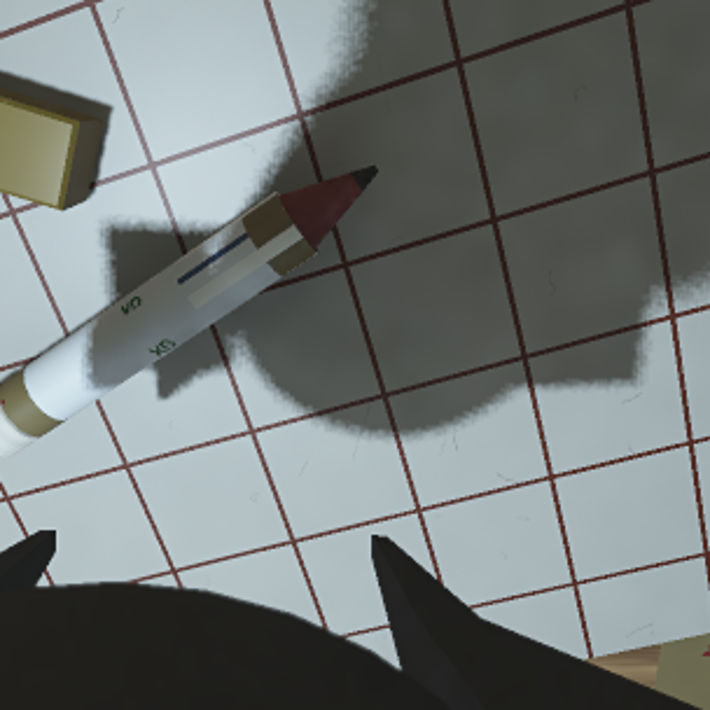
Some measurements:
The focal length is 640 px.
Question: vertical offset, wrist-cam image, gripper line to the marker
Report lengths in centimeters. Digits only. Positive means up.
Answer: 4.4

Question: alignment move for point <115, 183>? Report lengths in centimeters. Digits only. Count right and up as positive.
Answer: -3.0, 7.8

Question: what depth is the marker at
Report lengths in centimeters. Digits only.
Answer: 16.3

